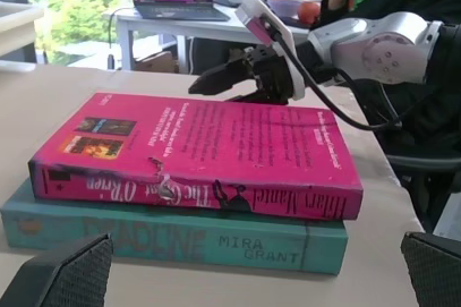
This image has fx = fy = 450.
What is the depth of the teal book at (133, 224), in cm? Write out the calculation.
Real size ≈ 23.0 cm
Endpoints: (0, 211), (346, 246)
Apparent size = sqrt((346 - 0)^2 + (246 - 211)^2) = 348 px
Distance from the camera = focal length * real size / apparent size = 450 * 23.0 / 348 = 29.7 cm
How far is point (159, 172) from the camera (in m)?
0.293
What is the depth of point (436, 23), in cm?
39.9
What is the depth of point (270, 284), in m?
0.289
